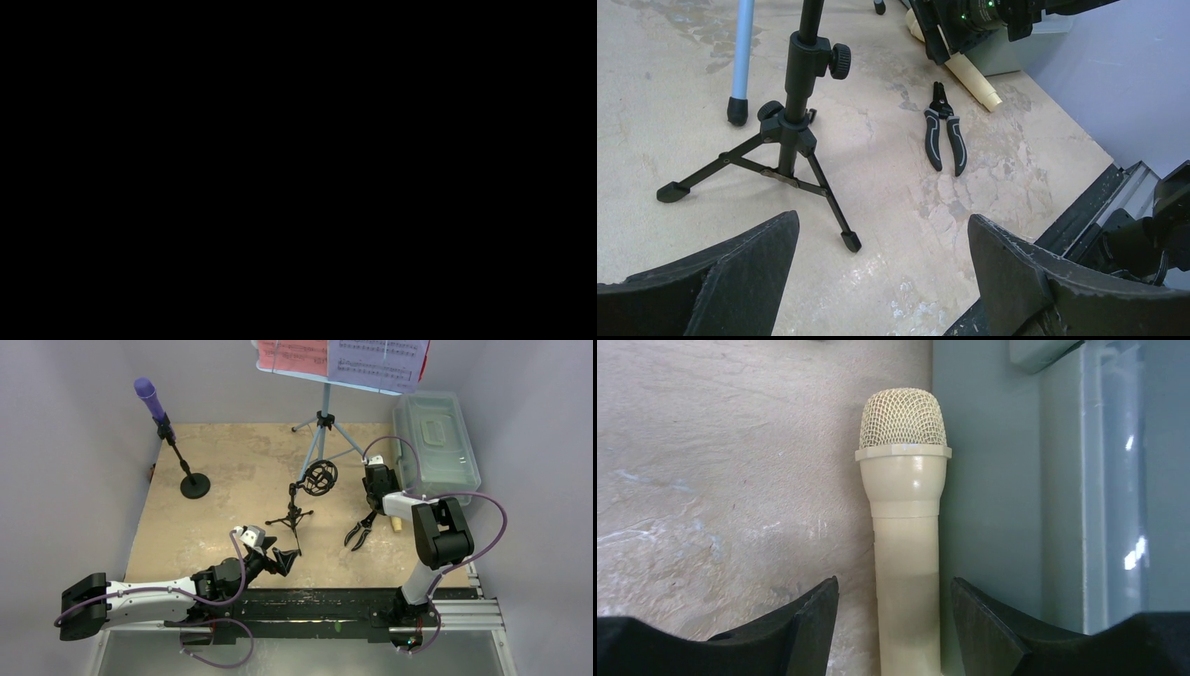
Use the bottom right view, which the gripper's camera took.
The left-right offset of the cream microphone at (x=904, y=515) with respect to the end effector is six millimetres to the right.
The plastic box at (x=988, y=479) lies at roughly one hundred forty-one millimetres from the camera.
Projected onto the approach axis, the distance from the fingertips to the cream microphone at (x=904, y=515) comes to twenty-four millimetres.
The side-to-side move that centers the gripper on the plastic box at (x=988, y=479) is forty-five millimetres to the right.
